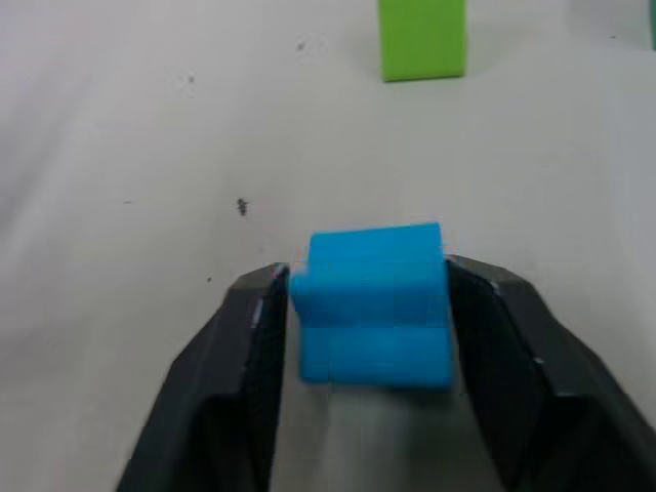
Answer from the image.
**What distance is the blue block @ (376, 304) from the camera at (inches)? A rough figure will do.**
3 inches.

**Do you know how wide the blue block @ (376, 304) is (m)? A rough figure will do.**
0.03 metres.

